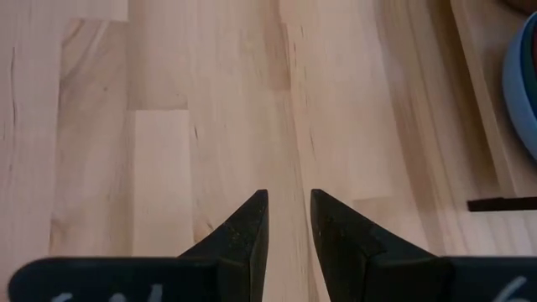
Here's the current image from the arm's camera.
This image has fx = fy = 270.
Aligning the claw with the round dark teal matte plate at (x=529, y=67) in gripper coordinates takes 205 millimetres right and 43 millimetres up.
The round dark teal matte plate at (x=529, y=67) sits 251 millimetres from the gripper's fingertips.
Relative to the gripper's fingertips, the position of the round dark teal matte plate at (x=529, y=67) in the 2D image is higher.
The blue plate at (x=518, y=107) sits 244 millimetres from the gripper's fingertips.
